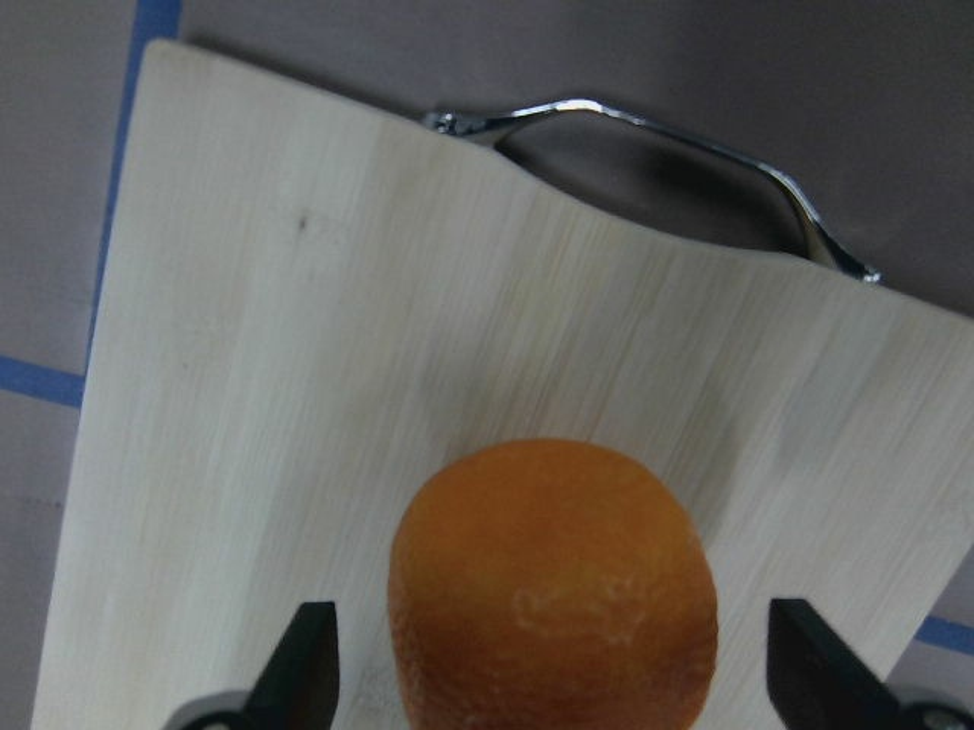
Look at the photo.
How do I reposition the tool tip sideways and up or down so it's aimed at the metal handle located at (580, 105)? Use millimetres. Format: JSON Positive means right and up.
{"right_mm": 7, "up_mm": 116}
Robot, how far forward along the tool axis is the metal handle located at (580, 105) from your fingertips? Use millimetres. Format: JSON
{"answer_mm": 7}
